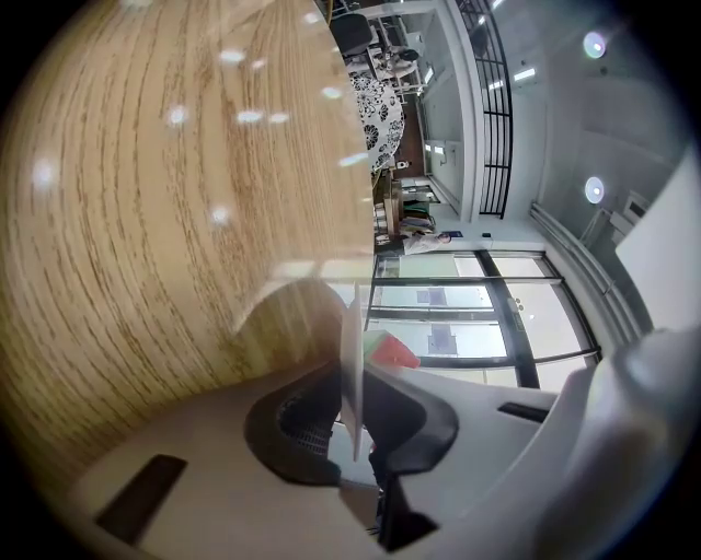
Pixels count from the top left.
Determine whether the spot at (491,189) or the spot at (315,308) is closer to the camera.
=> the spot at (315,308)
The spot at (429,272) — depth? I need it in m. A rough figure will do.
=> about 3.1m
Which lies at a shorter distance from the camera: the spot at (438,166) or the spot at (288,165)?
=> the spot at (288,165)
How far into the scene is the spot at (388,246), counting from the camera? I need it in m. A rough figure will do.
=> about 3.1m
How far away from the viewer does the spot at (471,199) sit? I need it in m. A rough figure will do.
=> about 3.2m
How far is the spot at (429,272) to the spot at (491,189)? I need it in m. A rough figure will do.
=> about 2.7m
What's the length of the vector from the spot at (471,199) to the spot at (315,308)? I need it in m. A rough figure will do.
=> about 4.6m
